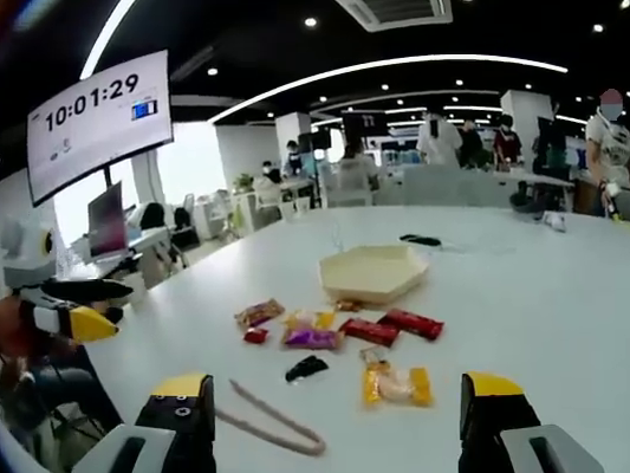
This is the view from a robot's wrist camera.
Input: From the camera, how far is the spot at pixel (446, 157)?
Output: 2.17 metres
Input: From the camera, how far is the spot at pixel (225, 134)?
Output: 5.34 metres
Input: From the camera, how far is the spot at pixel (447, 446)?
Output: 0.14 metres
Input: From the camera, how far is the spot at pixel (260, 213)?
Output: 4.08 metres
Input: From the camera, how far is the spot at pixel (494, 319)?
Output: 0.28 metres
